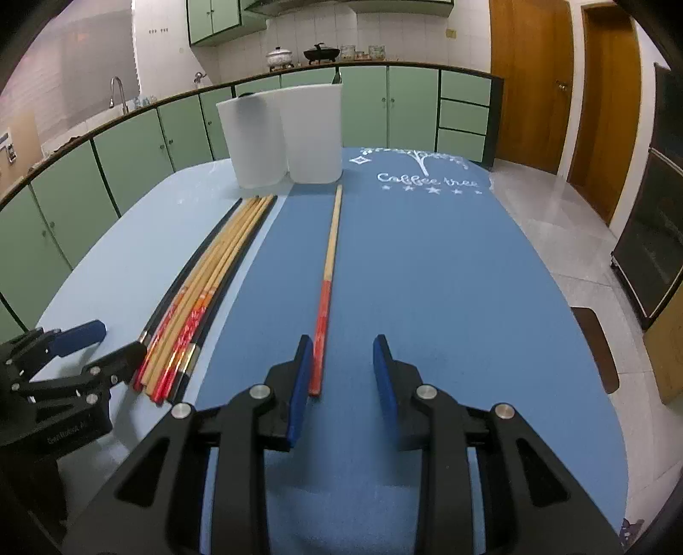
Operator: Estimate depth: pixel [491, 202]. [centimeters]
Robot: 26.2 cm
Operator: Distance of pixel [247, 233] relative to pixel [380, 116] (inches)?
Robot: 73.9 in
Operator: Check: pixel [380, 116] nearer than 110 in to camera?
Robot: Yes
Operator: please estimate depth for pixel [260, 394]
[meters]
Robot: 0.072 m
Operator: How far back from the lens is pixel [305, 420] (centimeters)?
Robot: 11.3 cm
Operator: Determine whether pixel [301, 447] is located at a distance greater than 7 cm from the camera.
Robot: Yes
